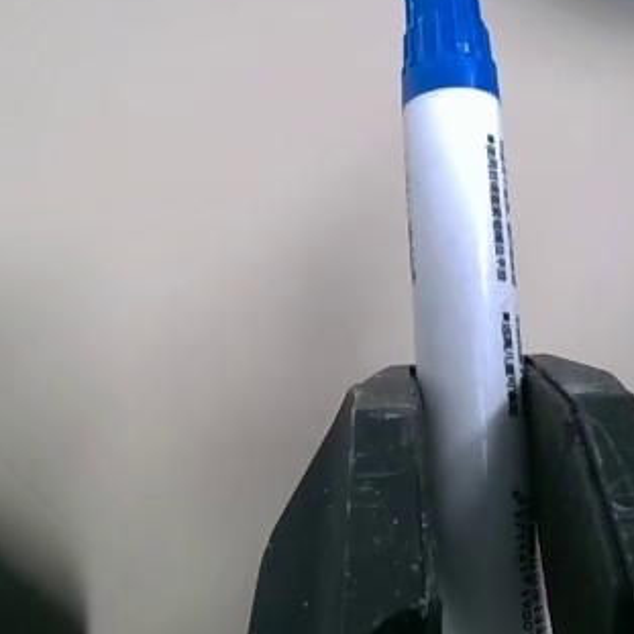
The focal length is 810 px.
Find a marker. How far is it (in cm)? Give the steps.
Location: (455, 255)
Opposite edges: (415, 337), (519, 329)
Size in pixels = √((519 − 415)² + (337 − 329)²) = 104 px
Physical size ≈ 1.3 cm
Depth = focal length × physical size / size in pixels = 810 × 1.3 / 104 = 10.1 cm
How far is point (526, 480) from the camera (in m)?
0.092
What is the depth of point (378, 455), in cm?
7.6
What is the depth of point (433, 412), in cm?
9.4
